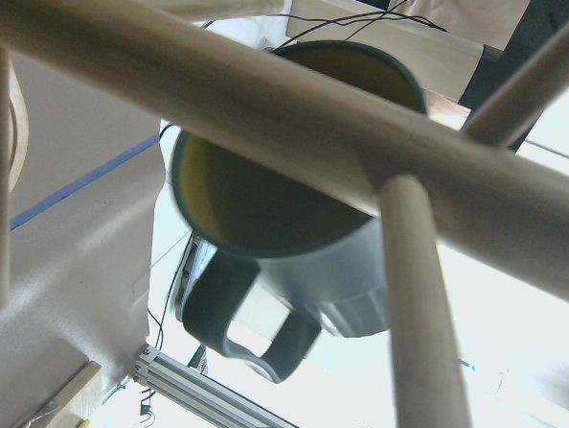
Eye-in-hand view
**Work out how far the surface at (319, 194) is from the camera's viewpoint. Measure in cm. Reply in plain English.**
The distance between the lens and the surface at (319, 194) is 14.1 cm.

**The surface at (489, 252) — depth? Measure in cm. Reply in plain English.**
The depth of the surface at (489, 252) is 9.2 cm.

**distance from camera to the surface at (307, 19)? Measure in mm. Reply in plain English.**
The surface at (307, 19) has a depth from the camera of 949 mm.

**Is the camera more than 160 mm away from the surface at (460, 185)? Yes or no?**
no

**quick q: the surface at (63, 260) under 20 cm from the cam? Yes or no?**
no

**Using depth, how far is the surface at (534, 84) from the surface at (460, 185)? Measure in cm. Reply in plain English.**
In the real scene, the surface at (534, 84) and the surface at (460, 185) are separated by 2.5 cm, point to point.

